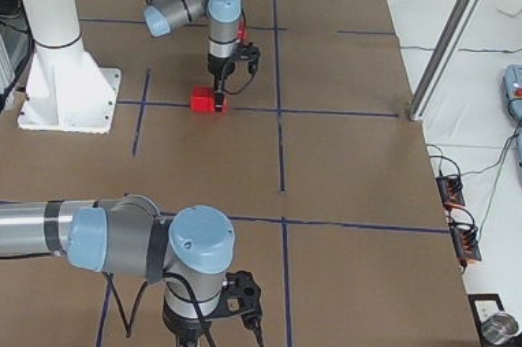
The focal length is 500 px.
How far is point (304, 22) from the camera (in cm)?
171.6
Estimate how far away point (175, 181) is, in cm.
131.3
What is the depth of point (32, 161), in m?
1.351
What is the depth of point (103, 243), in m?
0.581
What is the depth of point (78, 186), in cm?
130.3
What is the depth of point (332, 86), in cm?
152.8
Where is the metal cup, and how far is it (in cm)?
(498, 328), 108.7 cm
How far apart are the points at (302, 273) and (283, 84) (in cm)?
66.6
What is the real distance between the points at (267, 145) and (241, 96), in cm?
21.1
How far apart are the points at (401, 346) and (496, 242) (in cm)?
50.0
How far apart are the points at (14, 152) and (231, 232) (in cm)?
96.9
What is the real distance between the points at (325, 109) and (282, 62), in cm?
24.0
